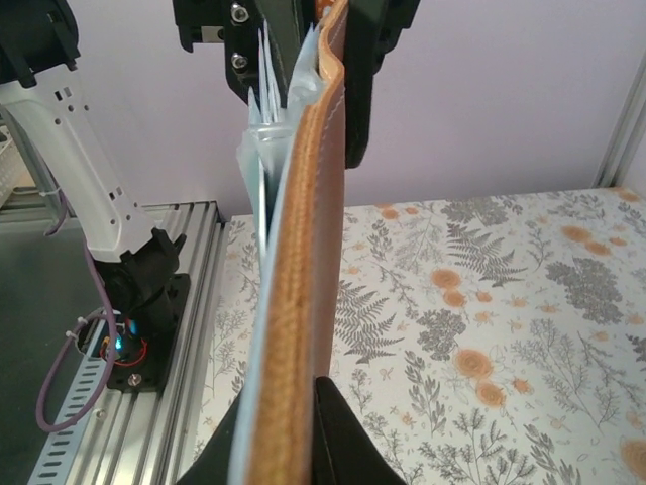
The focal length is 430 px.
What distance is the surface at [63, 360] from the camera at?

52.5 cm

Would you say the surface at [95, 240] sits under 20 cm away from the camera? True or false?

false

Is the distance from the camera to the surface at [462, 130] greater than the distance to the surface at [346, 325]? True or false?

true

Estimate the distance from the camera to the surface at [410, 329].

56.3 cm

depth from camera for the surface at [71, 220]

77.8 cm

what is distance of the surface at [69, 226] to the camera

76.4 cm

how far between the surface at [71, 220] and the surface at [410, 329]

64.2 cm

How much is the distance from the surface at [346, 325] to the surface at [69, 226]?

55.5 cm

